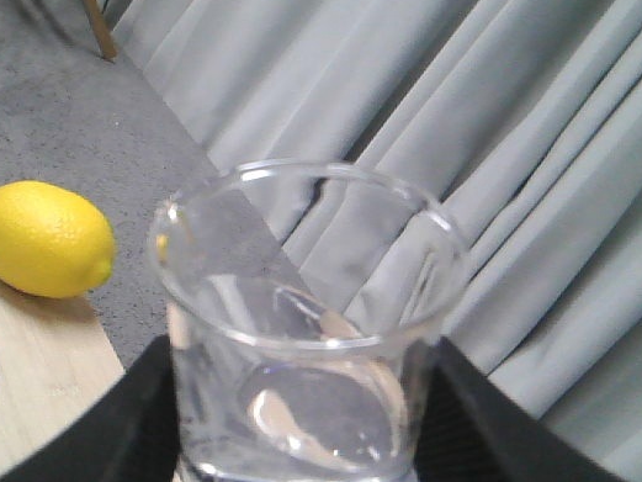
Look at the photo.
1. Given 40 cm, is point (550, 91) nearer the camera than that? (Y/N)
N
2. Straight-line distance, point (19, 107) to point (611, 227)?
approx. 56.7 cm
3. Is it point (19, 107) or point (550, 473) that's closer to the camera?
point (550, 473)
4. Please tell me the depth of point (282, 63) as seen from the camera.
approx. 79.3 cm
